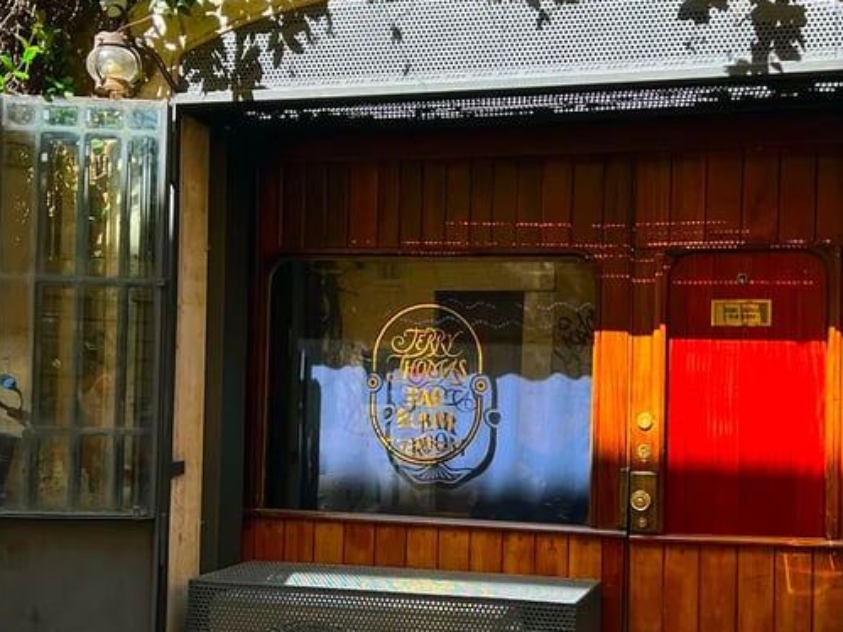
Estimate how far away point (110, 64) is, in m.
3.566
